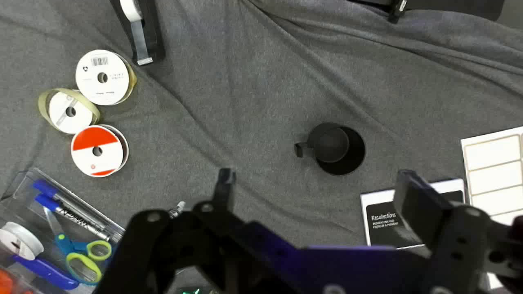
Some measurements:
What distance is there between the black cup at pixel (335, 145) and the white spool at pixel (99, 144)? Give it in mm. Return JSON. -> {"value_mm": 445}
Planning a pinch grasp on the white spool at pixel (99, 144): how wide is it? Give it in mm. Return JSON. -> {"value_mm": 104}
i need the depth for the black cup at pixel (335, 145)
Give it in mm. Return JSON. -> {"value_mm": 566}
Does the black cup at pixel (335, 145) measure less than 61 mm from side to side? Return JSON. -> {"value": false}
